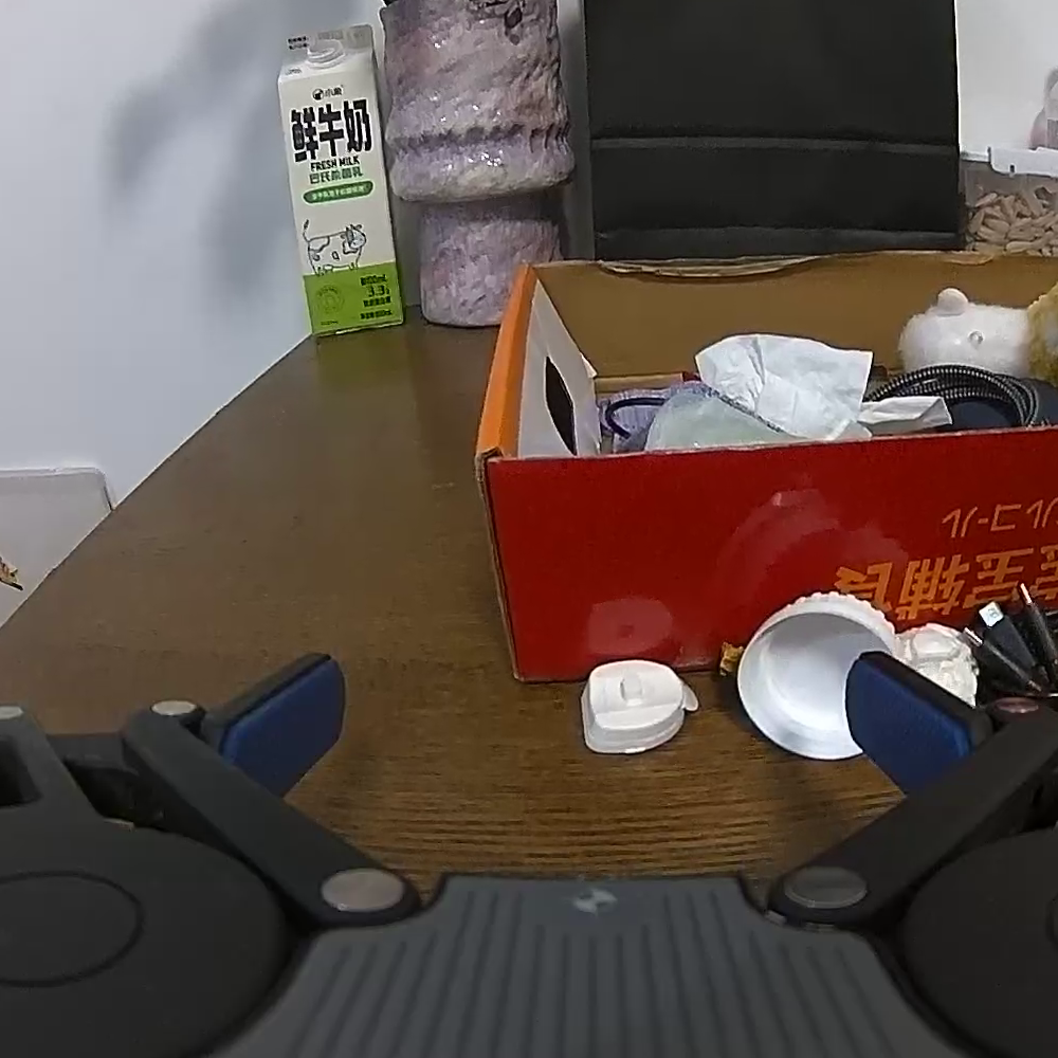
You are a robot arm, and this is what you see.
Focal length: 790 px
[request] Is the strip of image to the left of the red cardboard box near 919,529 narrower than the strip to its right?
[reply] no
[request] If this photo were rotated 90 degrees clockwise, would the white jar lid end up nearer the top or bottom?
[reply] bottom
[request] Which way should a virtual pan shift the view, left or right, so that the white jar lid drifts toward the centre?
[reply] right
